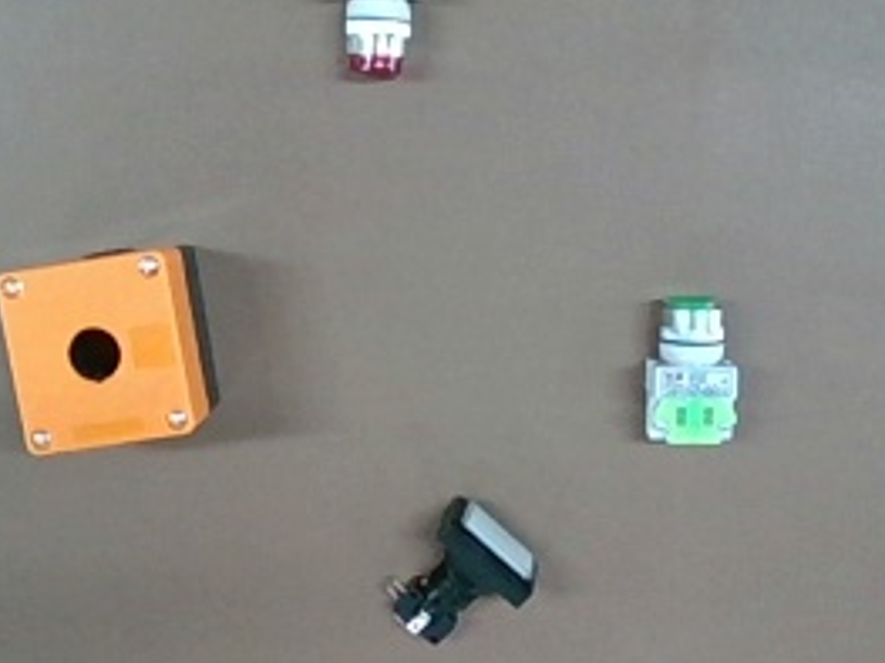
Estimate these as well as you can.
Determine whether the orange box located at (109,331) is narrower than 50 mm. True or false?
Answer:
False
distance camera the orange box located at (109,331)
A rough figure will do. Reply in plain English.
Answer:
Relative to the camera, the orange box located at (109,331) sits at a depth of 531 mm.
